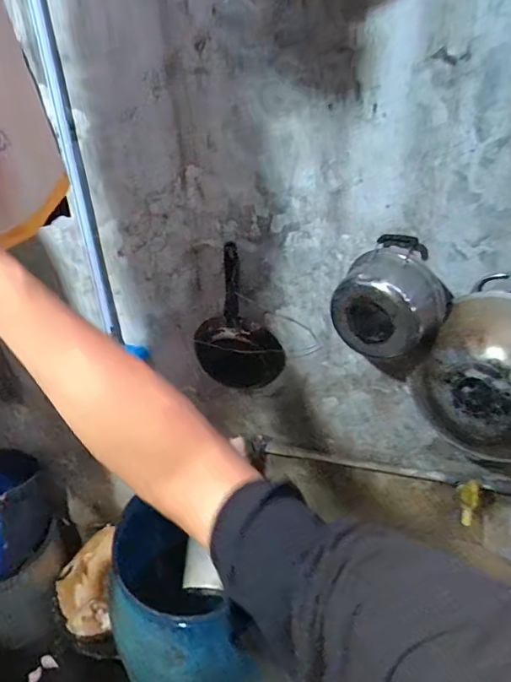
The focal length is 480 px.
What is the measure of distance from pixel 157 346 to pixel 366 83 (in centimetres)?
73.9

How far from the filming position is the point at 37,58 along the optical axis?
0.875 meters

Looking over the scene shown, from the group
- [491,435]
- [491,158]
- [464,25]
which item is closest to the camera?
[464,25]

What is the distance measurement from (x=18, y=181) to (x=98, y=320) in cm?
64.7

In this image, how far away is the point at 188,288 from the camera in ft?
3.541

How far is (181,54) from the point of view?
81.9cm

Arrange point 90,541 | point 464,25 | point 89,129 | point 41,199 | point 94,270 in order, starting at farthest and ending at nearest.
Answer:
point 90,541 → point 94,270 → point 89,129 → point 464,25 → point 41,199

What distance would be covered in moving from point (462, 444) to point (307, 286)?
1.461 feet

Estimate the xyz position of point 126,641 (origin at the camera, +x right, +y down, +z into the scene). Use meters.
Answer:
(-0.291, 0.679, 1.074)

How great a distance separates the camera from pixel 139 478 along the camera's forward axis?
39.6cm

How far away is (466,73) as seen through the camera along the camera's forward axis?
0.703 m

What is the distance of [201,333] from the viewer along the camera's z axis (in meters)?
1.123

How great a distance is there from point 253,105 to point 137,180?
28.9 centimetres

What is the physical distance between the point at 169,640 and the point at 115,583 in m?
0.165

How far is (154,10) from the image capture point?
2.614 feet

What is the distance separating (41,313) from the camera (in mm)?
369

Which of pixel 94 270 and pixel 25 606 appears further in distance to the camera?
pixel 25 606

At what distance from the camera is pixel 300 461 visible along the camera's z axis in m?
1.281

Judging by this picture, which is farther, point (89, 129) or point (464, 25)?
point (89, 129)

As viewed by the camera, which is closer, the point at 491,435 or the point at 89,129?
the point at 491,435

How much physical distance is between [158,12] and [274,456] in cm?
101.7

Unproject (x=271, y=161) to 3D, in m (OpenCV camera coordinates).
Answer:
(0.031, -0.333, 0.883)

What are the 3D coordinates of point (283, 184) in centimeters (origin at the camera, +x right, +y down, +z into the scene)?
(5.4, -29.7, 90.1)
